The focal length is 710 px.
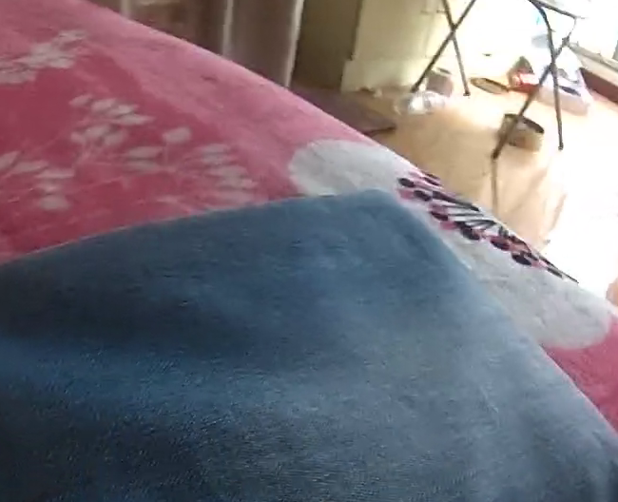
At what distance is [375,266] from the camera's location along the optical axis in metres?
0.259

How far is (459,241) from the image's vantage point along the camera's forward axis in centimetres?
37.0

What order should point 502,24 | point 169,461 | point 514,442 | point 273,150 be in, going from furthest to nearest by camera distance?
point 502,24 → point 273,150 → point 514,442 → point 169,461

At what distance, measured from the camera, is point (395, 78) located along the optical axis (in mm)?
2089

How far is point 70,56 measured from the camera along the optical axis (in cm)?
49.8

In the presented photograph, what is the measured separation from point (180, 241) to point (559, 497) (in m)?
0.142

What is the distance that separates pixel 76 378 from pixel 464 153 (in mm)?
1743

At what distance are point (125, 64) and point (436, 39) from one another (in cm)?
176.7

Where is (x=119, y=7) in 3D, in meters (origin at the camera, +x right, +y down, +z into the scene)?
(-0.411, -0.574, 1.551)

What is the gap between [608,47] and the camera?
268.2cm

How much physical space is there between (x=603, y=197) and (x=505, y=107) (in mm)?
488

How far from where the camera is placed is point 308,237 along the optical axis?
255 millimetres

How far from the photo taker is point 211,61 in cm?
53.2

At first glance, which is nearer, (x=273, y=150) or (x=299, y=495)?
(x=299, y=495)

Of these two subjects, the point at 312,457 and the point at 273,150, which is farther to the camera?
the point at 273,150

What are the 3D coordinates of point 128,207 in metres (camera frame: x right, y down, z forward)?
(-0.085, -0.022, 0.337)

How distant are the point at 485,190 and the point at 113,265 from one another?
1.559 metres

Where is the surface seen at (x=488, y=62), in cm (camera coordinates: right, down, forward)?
(62.1, -64.7, 233.8)

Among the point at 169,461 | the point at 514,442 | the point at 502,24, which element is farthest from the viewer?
the point at 502,24

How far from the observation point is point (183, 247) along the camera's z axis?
223mm

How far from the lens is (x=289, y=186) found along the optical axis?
383mm

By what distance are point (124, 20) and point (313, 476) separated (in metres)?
0.529
